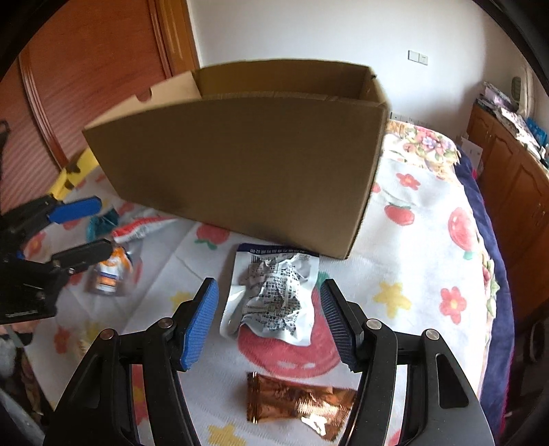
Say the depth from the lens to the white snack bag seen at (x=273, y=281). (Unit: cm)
13.8

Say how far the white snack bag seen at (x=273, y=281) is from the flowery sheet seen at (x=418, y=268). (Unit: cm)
12.7

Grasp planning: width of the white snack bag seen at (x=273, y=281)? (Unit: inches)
2.2

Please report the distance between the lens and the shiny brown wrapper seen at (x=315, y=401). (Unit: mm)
82

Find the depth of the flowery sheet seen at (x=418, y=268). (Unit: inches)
5.8

